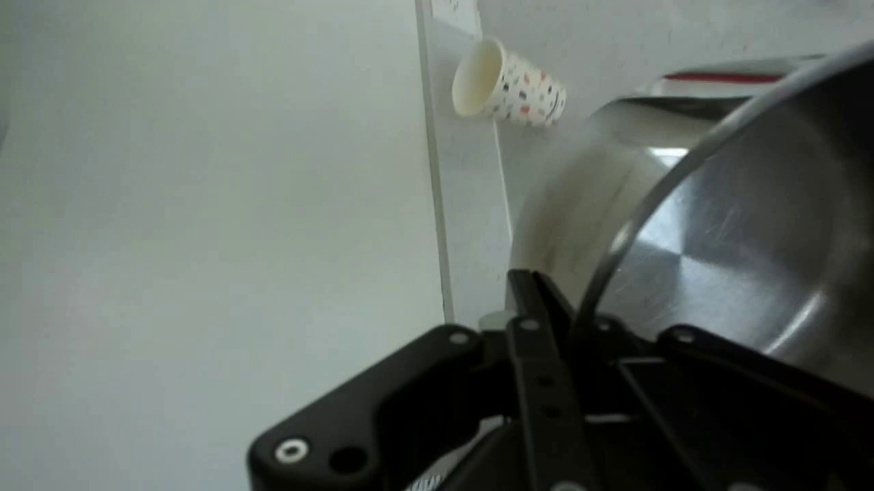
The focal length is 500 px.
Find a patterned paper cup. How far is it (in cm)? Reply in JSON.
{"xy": [505, 89], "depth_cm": 53.9}
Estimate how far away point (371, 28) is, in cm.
65.8
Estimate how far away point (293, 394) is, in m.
0.462
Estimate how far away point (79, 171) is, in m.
0.421
